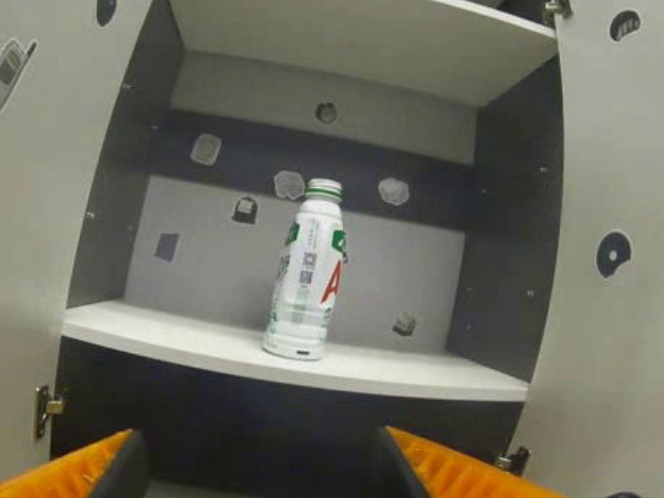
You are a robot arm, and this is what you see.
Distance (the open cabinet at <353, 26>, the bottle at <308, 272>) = 0.36 m.
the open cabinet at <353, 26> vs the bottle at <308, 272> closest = The bottle.
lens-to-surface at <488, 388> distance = 0.43 m.
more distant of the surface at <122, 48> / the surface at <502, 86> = The surface at <502, 86>.
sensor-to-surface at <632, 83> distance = 0.34 m.
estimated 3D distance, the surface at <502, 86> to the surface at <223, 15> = 0.42 m.
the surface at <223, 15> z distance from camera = 0.53 m.
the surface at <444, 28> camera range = 0.50 m.
